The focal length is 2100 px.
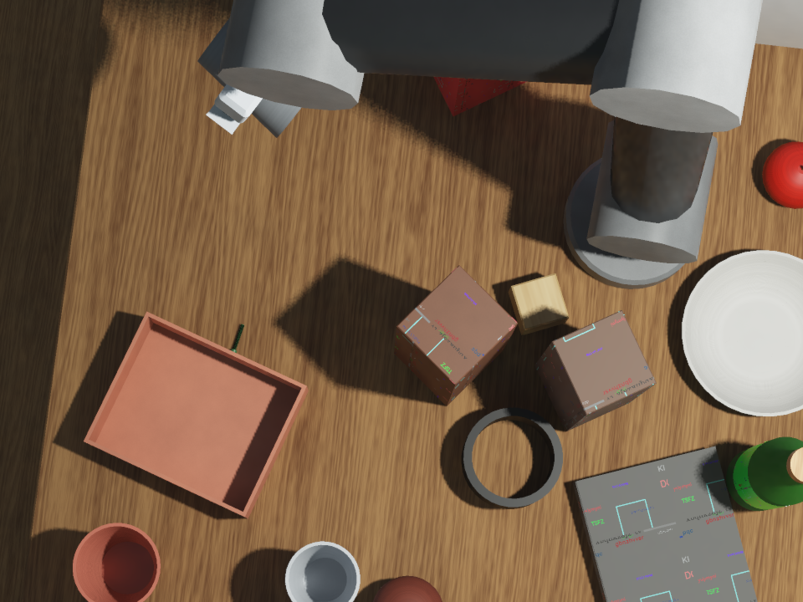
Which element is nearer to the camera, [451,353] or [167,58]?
[451,353]

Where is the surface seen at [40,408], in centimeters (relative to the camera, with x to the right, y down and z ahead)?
(-47.5, 14.1, 275.6)

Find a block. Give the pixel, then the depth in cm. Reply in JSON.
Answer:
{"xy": [538, 304], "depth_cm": 194.8}

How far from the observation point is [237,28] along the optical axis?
4.662 feet

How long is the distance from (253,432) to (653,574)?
39.5 centimetres

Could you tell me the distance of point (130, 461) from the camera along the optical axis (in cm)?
191.7

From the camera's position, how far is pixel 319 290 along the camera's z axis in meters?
1.991

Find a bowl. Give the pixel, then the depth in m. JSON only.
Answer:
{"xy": [749, 333], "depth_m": 1.987}

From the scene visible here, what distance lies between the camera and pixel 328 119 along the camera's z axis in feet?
6.608

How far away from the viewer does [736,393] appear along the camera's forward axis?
196.6cm

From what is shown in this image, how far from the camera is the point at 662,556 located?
6.346 feet

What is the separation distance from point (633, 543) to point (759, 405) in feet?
0.576

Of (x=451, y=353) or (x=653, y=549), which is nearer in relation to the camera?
(x=451, y=353)

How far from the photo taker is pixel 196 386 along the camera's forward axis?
6.477 feet

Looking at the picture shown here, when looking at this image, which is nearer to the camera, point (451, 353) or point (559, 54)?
point (559, 54)

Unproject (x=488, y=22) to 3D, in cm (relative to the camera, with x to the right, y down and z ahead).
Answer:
(5.6, -18.1, 136.1)

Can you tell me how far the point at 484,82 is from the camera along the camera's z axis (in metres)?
1.931

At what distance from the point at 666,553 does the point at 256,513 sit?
38.3 cm

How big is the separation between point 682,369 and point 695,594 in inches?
8.38
